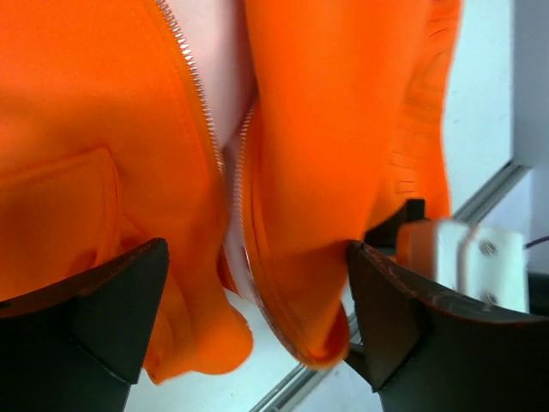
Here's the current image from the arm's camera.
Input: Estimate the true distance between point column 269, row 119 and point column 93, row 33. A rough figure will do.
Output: About 0.08 metres.
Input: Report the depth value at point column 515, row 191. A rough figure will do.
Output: About 0.57 metres.
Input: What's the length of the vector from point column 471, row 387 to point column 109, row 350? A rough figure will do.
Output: About 0.09 metres.
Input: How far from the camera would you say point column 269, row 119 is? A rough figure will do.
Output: About 0.14 metres.
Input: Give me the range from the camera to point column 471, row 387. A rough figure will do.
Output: About 0.06 metres.
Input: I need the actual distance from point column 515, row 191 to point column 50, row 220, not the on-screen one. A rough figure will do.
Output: About 0.67 metres.
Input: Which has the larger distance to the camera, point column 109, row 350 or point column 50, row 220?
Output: Point column 50, row 220.
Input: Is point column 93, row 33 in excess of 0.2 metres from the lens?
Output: No.
